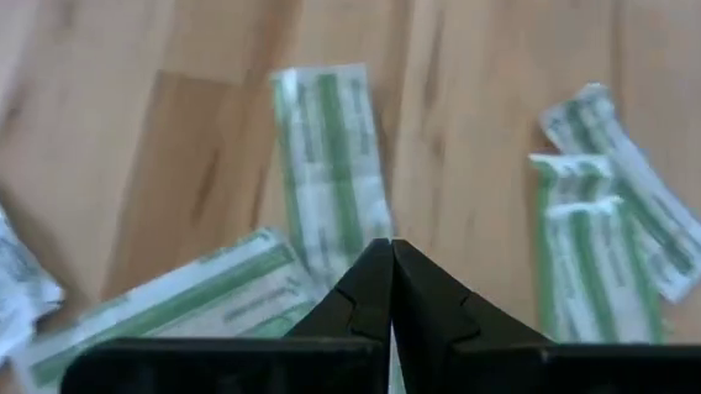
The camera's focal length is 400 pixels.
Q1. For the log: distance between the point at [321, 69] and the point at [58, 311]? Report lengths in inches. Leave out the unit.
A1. 4.6

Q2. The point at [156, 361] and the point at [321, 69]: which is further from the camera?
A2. point at [321, 69]

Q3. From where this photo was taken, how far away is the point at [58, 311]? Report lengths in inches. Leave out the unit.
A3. 4.8

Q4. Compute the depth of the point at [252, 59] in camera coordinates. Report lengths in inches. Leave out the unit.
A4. 5.7

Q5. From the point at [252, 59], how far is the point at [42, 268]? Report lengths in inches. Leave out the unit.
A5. 3.8

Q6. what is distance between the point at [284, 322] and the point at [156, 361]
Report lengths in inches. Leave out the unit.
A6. 3.9

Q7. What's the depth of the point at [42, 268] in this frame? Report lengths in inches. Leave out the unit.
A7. 4.8

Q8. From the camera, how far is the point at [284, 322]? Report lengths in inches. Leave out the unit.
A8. 5.1

